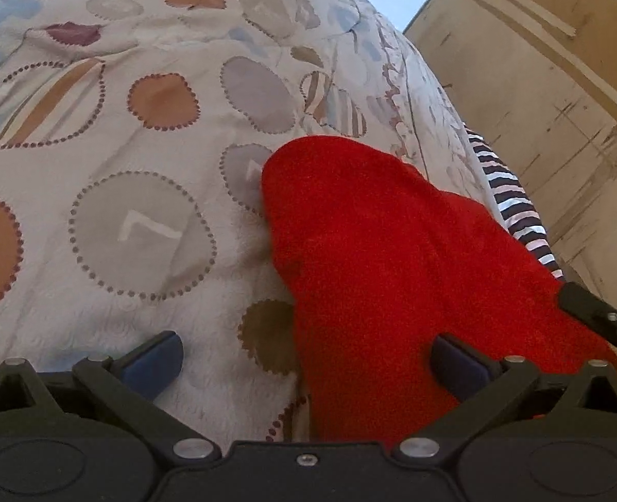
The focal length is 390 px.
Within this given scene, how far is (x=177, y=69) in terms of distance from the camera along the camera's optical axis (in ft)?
0.728

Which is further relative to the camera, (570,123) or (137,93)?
(570,123)

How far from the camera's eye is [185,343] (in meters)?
0.144

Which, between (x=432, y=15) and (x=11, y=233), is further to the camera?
(x=432, y=15)

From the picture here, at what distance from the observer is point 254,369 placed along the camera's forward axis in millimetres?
156

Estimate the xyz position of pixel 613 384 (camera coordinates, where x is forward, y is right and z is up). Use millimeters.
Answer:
(69, 76, -33)

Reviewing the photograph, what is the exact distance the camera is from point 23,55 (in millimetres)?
157

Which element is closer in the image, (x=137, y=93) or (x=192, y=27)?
(x=137, y=93)

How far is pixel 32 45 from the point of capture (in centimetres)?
16.3

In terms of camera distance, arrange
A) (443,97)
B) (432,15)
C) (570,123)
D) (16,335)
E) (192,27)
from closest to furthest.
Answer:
(16,335) → (192,27) → (443,97) → (570,123) → (432,15)

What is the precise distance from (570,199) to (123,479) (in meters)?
0.918

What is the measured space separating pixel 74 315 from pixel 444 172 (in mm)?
358

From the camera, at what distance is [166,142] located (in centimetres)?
19.3

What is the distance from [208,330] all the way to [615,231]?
0.822m

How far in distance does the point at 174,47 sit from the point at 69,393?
23.3cm

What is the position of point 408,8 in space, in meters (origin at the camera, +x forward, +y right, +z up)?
(1.196, 0.372, 0.900)

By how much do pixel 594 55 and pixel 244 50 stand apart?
88.7cm

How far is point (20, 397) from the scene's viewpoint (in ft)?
0.239

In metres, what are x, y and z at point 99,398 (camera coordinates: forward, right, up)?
(0.074, -0.047, -0.034)

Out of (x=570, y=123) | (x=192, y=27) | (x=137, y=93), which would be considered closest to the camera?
(x=137, y=93)

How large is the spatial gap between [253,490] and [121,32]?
27.1 centimetres

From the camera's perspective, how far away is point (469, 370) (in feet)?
0.357

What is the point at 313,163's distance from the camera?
198 millimetres
